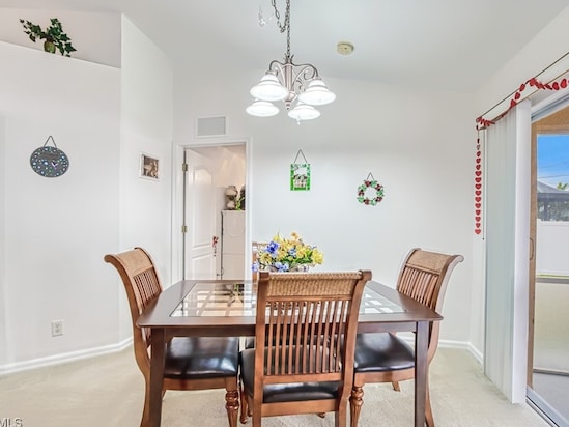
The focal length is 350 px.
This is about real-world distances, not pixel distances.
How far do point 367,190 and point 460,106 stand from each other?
113 centimetres

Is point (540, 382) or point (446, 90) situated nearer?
point (540, 382)

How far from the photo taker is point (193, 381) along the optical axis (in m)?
1.69

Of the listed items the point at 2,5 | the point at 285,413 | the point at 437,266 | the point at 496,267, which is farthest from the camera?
the point at 2,5

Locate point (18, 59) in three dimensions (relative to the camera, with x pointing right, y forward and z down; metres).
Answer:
(-2.09, 2.70, -1.21)

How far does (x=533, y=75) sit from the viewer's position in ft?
7.25

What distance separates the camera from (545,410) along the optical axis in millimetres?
2185

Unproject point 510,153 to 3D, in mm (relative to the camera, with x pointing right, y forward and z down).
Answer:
(1519, 2345, -401)

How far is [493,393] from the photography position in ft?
7.95

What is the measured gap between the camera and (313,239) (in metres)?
3.58

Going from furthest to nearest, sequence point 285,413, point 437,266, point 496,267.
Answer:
point 496,267
point 437,266
point 285,413

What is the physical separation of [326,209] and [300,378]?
217cm

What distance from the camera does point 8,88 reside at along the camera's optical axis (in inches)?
105

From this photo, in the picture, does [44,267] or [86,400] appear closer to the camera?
[86,400]

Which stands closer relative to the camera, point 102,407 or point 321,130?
point 102,407

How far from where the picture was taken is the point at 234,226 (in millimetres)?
4990

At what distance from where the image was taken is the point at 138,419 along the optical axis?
208 centimetres

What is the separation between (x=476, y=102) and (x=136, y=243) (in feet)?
11.2

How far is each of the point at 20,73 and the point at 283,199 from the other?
2.46 meters

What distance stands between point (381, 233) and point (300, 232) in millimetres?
820

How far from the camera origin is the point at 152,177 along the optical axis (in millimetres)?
3572

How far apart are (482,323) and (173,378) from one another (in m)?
2.58

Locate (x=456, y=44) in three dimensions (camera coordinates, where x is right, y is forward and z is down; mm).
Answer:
(1216, 2465, -1198)
